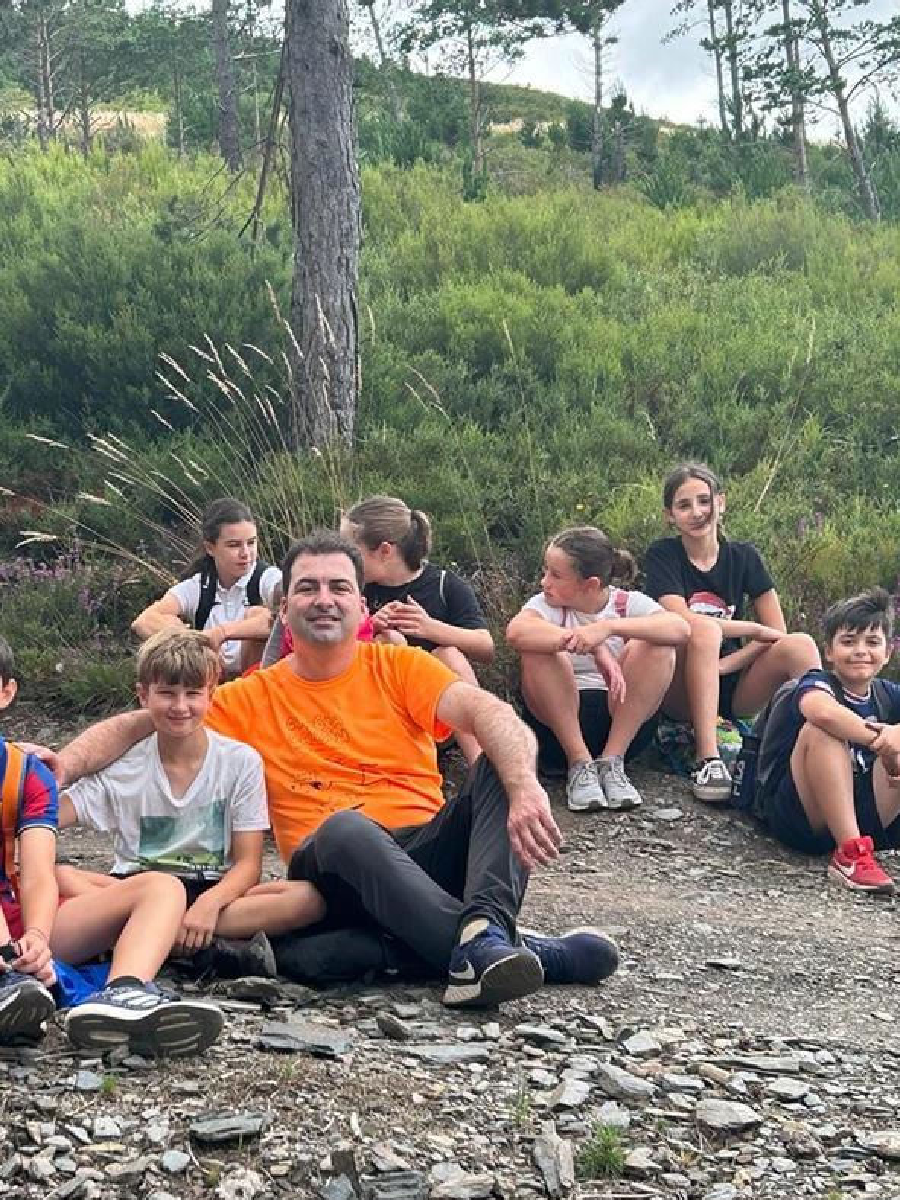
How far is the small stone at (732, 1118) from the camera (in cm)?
448.8
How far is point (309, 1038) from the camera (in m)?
4.797
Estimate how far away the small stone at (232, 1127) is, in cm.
419.1
